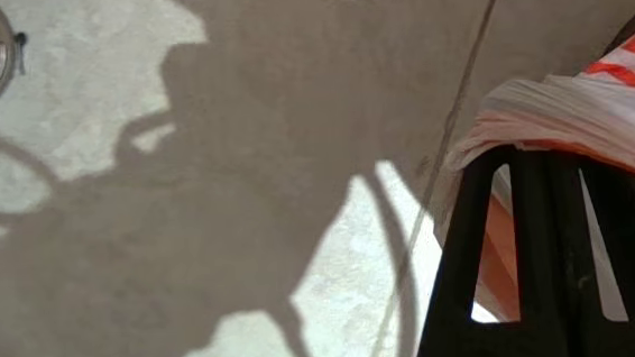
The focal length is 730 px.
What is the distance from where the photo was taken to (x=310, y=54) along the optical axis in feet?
1.065

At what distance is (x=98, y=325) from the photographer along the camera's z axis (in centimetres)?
36.1

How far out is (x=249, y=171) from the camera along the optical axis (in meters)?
0.339

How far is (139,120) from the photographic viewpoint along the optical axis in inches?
13.34

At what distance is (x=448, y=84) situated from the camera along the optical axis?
32.1 centimetres

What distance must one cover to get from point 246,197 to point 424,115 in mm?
88

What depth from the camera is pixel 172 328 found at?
0.358 metres

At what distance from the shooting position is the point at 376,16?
31.7 cm

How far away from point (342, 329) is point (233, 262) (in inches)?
2.32

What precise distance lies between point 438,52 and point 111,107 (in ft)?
0.471

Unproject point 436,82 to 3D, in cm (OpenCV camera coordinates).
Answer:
(5.3, -4.3, 32.1)

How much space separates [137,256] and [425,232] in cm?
13.0

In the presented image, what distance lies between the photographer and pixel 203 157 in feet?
1.116

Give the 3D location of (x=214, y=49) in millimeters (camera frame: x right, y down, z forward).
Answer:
(-43, -56, 329)

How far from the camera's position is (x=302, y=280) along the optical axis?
1.138 feet

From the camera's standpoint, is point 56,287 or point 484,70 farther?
point 56,287

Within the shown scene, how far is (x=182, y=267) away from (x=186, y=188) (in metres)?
0.037

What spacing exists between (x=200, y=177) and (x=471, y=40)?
0.135 m

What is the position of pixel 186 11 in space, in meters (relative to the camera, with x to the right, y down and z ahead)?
(-0.054, -0.072, 0.326)
